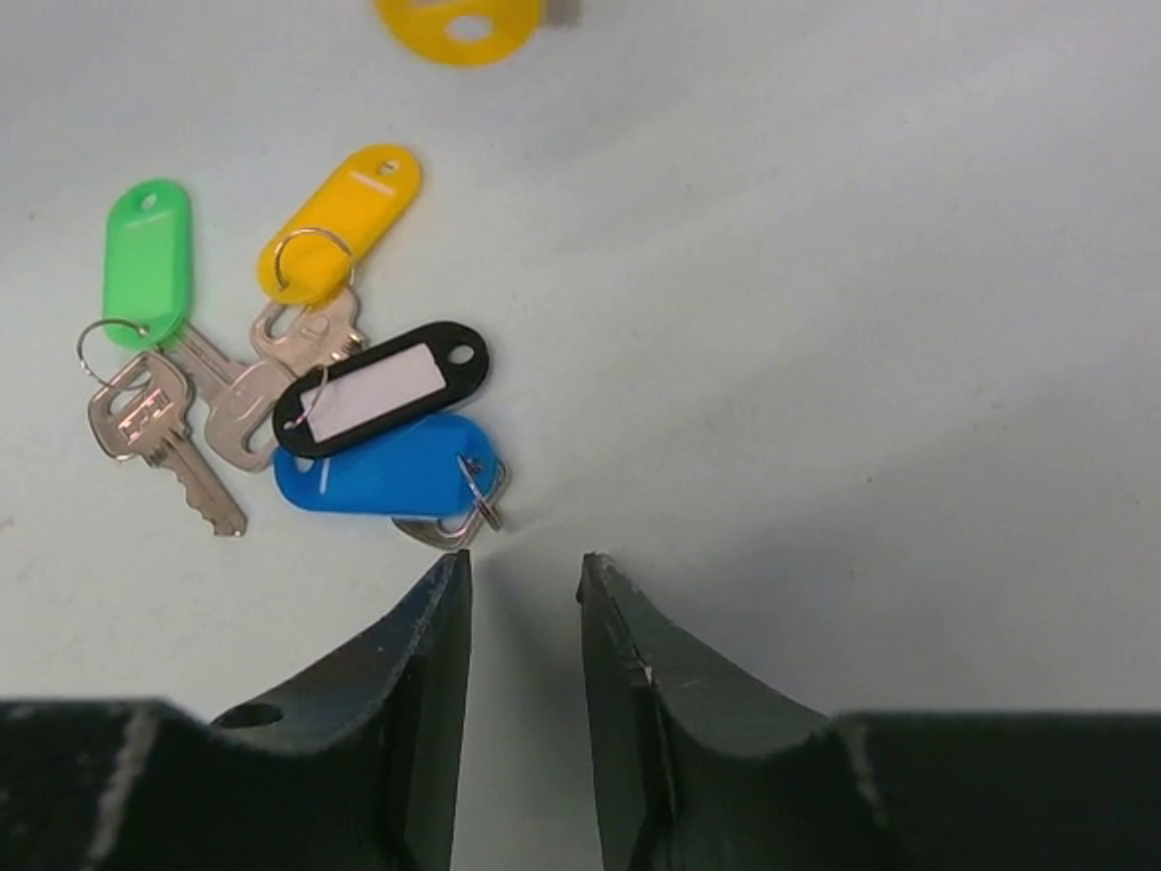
**Question:** Tell me how long the yellow tag seen at (324,240) is, end to end. Reply in plain English.
**Answer:** around 1.9 inches

**Question:** Which has the lower depth value, the green tag seen at (150,218) or the blue tag seen at (404,474)? Reply in plain English.
**Answer:** The blue tag is closest.

